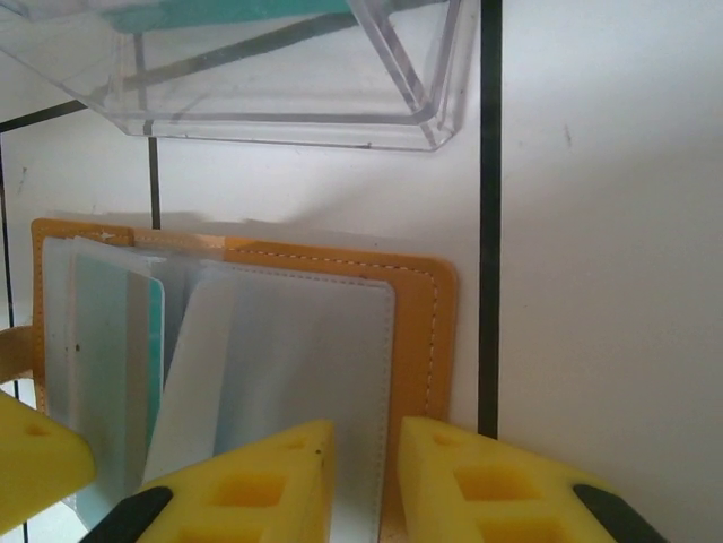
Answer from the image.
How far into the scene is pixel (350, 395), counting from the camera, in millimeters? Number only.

96

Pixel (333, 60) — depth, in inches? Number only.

3.8

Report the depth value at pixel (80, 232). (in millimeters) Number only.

149

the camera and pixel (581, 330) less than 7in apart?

yes

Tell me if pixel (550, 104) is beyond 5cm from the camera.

yes

